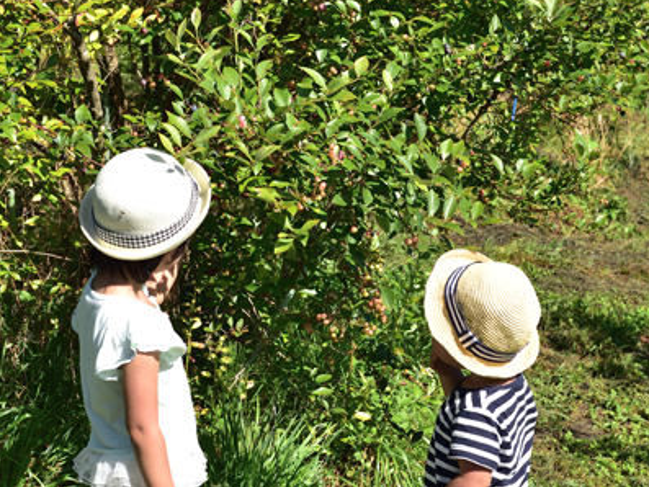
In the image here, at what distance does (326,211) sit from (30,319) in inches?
52.6

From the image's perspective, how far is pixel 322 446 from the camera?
3621 millimetres

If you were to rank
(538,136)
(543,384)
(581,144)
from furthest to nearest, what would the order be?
(543,384)
(538,136)
(581,144)

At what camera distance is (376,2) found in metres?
3.71

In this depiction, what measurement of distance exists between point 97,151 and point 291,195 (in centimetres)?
90

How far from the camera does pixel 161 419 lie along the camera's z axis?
2417 millimetres

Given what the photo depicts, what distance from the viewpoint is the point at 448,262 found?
2.91 m

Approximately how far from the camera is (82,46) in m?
3.40

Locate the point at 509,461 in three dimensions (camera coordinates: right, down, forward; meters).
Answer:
(0.49, 0.58, 2.67)

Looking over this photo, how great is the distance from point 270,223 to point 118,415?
90cm

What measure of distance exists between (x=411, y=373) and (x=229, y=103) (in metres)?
1.91

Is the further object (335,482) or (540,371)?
(540,371)

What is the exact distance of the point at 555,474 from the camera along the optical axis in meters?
4.20

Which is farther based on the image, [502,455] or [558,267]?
[558,267]

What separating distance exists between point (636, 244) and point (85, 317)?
569 cm

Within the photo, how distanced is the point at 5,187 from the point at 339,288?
48.4 inches

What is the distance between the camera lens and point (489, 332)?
8.52 feet

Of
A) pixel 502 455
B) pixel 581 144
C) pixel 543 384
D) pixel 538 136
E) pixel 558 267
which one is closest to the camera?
pixel 502 455

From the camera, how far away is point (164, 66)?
3.87 metres

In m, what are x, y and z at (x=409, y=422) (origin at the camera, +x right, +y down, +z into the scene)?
(0.34, 0.72, 4.04)

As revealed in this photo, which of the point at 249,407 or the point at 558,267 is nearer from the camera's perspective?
the point at 249,407

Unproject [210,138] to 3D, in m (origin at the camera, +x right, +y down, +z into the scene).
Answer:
(-0.32, -0.30, 2.87)

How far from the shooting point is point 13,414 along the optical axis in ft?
11.1
